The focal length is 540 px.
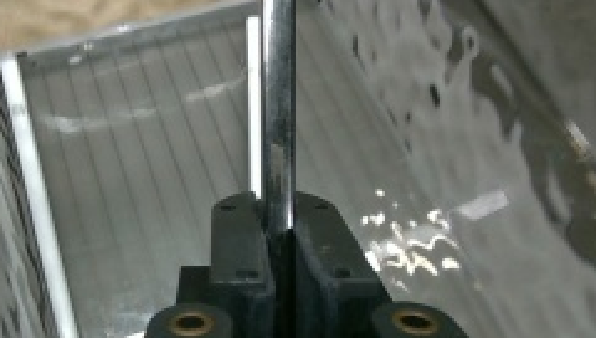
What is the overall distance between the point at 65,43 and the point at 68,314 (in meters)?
0.120

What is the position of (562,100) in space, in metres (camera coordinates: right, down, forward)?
(0.094, -0.024, 0.209)

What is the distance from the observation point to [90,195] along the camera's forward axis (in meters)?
0.195

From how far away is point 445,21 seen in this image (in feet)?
0.592

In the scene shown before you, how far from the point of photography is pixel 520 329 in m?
0.186

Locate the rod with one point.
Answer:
[276,75]

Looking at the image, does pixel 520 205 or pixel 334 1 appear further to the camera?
pixel 334 1

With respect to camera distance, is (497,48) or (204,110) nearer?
(497,48)

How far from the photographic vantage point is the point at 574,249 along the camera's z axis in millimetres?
155

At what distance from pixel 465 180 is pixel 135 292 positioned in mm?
120

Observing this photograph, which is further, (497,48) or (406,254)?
(406,254)

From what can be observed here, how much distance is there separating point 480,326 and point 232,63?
0.142 m

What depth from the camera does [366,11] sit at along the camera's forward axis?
22.3 centimetres

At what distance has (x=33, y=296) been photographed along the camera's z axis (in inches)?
6.34

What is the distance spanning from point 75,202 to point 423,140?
13.2cm

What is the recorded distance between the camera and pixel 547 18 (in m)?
0.207

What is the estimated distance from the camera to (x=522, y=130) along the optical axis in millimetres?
161

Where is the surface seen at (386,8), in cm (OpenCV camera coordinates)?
(3.2, -5.9, 20.9)
